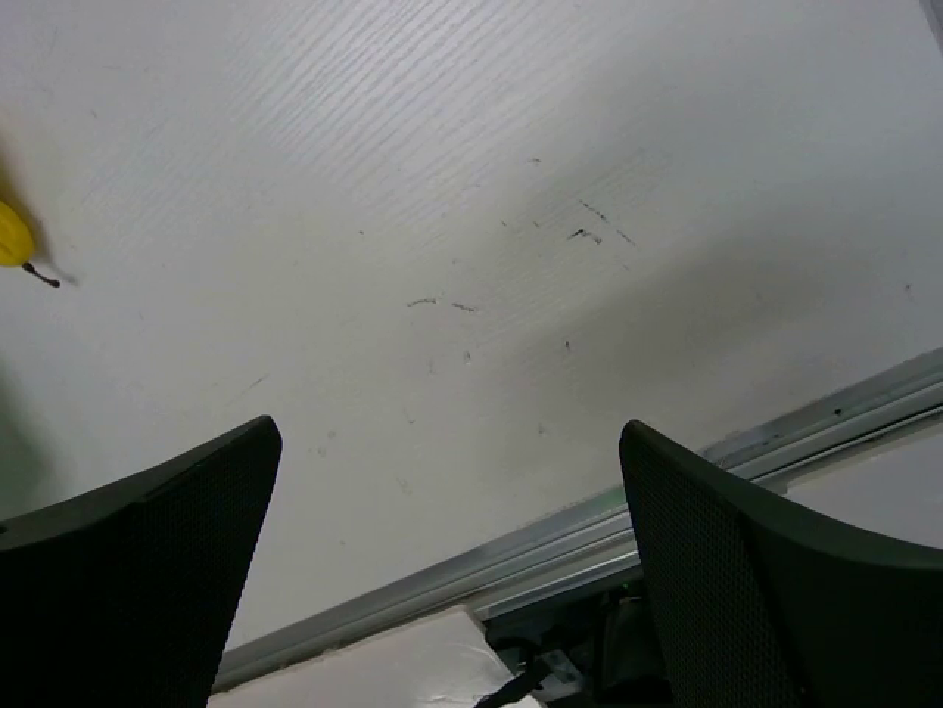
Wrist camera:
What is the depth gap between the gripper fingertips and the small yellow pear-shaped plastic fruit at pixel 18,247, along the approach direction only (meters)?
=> 0.162
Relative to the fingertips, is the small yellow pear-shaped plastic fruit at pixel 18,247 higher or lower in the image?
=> higher
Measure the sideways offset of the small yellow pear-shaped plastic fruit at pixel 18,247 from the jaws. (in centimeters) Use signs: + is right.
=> -24.2
